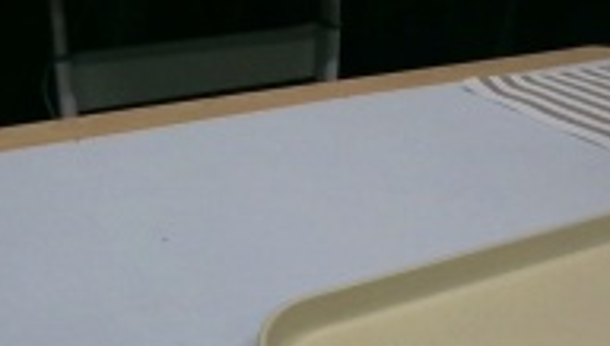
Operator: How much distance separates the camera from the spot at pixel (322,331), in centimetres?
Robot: 25.6 centimetres
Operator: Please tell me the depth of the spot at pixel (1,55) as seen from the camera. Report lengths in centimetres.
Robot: 165.5 centimetres
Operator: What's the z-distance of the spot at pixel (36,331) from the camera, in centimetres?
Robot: 25.3 centimetres
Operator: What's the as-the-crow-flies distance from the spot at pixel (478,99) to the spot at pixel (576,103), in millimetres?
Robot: 73 millimetres
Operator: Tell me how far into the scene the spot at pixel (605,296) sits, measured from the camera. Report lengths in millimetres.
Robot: 287 millimetres
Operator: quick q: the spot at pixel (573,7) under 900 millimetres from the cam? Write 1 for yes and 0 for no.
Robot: 0
